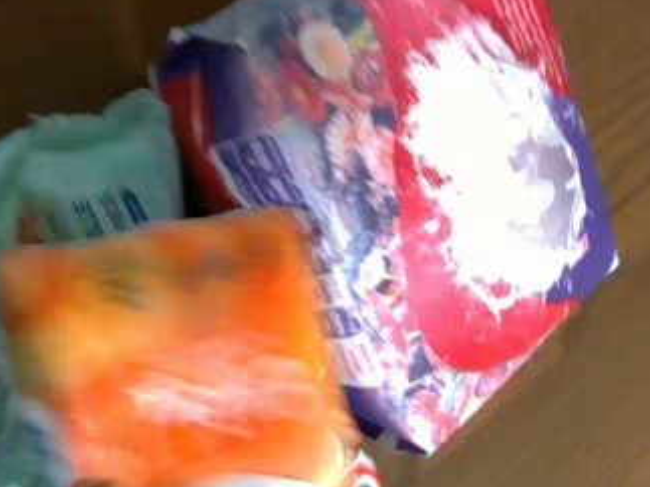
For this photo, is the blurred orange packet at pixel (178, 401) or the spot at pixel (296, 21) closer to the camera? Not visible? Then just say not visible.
The blurred orange packet at pixel (178, 401)
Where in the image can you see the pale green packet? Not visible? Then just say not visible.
(47, 210)
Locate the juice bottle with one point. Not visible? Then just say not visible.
not visible
